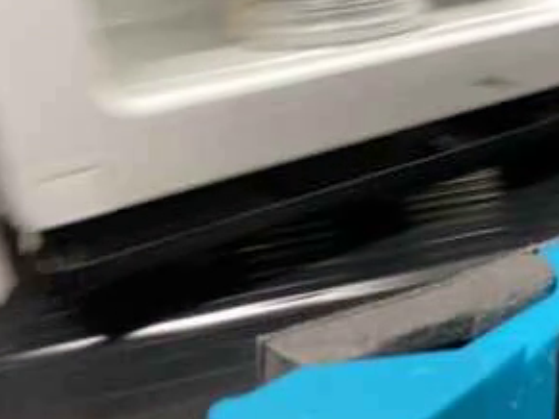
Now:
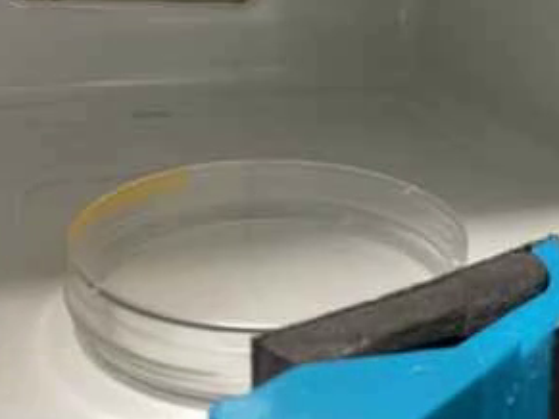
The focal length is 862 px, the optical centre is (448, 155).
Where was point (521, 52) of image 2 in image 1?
out of view
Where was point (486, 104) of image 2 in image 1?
out of view
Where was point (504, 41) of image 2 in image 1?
out of view
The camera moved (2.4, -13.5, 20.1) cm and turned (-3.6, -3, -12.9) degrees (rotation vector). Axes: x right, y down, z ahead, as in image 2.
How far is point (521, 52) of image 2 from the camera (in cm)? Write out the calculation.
Same point in image 1: out of view, so can't triangulate
Estimated depth ≈ 38.2 cm
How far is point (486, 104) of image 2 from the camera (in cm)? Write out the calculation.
Same point in image 1: out of view, so can't triangulate
Estimated depth ≈ 40.7 cm
